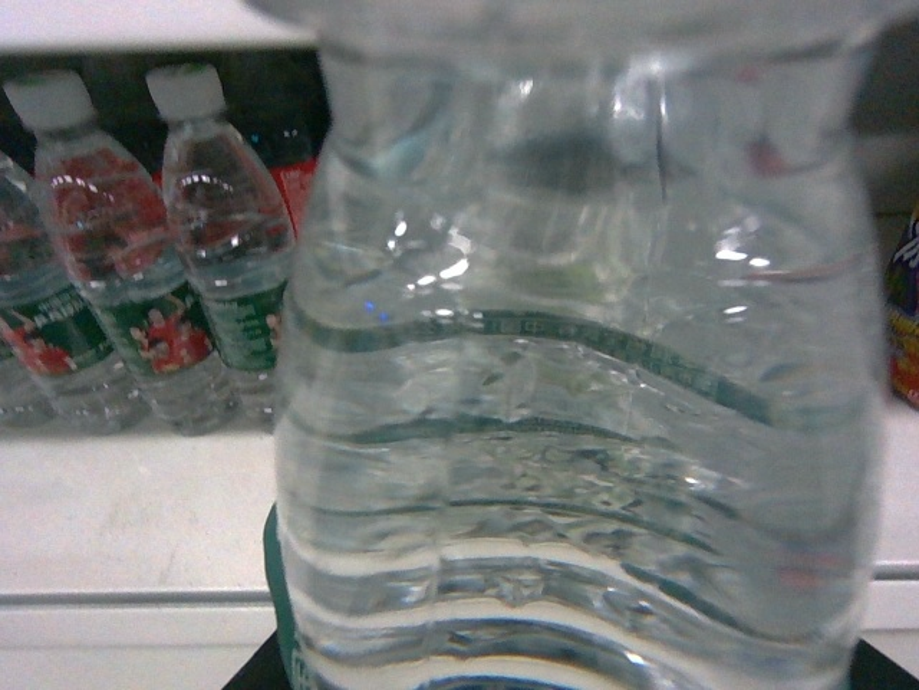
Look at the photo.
How far is the bottle at (104, 212) from me, looking through this camera (mm)? -> 287
Edge to edge, how wide is the bottle at (104, 212) (mm)? -> 56
Longest visible extent of the bottle at (104, 212) (mm)? -> 218
